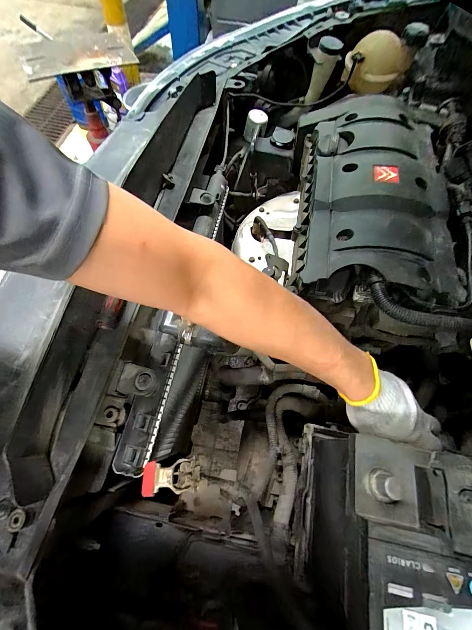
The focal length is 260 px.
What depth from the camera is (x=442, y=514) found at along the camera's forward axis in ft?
0.726

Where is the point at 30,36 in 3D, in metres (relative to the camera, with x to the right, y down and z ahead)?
(-1.402, -1.905, 1.775)

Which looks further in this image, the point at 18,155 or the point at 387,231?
the point at 387,231

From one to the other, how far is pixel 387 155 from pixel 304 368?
384mm

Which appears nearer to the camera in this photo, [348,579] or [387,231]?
[348,579]

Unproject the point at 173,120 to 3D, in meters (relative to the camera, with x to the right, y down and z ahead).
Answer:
(-0.111, -0.344, 0.460)

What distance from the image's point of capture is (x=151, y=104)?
67.4cm

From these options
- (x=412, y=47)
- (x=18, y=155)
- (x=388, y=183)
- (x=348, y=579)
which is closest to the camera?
(x=18, y=155)

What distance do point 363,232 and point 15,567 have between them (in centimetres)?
56.6

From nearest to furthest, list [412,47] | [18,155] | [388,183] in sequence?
[18,155] → [388,183] → [412,47]

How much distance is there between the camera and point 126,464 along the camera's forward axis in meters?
0.325

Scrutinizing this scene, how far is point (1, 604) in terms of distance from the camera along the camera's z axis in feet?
0.802

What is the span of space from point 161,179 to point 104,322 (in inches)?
11.22

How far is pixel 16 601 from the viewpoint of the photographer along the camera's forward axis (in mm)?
244

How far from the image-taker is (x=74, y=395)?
1.064 ft

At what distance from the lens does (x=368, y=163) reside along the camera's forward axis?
1.343 ft

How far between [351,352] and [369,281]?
0.105 m

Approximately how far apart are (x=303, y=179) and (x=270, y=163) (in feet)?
0.387

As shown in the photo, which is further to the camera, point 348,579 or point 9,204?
point 348,579

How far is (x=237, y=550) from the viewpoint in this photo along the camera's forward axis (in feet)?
1.371

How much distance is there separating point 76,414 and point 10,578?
0.161 meters

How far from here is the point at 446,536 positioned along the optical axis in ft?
0.701

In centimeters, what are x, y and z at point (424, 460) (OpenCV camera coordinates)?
(18.7, 14.4, 25.7)
